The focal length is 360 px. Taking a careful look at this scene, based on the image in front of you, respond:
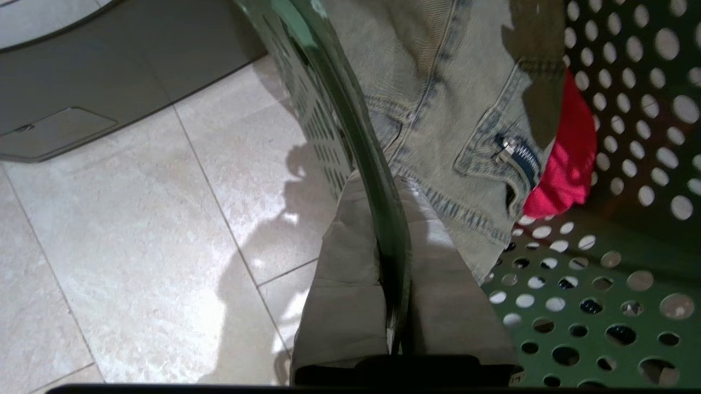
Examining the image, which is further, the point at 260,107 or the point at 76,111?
the point at 260,107

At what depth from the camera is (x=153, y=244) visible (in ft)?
2.448

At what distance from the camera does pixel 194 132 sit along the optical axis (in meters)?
0.747

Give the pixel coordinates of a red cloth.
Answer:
[564,159]

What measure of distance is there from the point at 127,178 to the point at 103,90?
21.4cm

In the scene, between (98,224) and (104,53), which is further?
(98,224)

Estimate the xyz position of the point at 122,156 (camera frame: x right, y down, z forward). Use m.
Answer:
(-0.478, -0.096, 0.740)

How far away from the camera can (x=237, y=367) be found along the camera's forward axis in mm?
748

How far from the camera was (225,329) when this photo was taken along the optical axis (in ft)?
2.461

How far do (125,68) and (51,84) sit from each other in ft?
0.331

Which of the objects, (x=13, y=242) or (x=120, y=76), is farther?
(x=13, y=242)

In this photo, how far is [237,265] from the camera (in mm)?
750

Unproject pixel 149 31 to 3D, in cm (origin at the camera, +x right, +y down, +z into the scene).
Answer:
(-29.7, -25.2, 51.8)

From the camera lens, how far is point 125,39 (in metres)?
0.506

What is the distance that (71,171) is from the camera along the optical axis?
733mm

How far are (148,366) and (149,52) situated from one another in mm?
625

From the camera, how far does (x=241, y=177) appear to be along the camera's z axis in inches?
29.58

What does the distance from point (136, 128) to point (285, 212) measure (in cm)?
35.7
